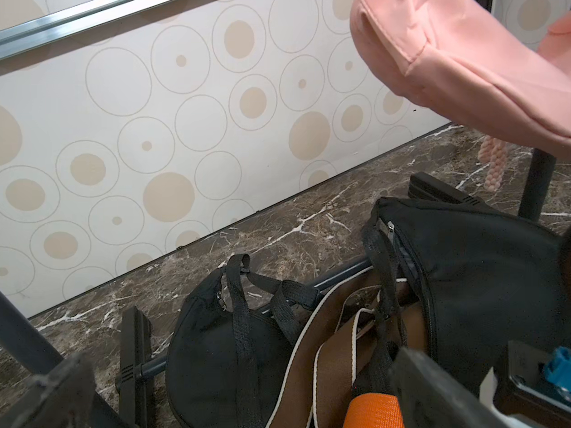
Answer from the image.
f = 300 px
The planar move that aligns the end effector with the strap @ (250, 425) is 0.2 inches right and 9.1 inches down.
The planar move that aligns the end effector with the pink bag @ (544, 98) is 7.7 inches right and 2.0 inches up.
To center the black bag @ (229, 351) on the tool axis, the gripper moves 0.8 inches left and 9.9 inches down.
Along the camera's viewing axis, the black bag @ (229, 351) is 15.1 inches out.
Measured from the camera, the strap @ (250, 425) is 11.6 inches away.
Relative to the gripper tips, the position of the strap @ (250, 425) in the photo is lower.
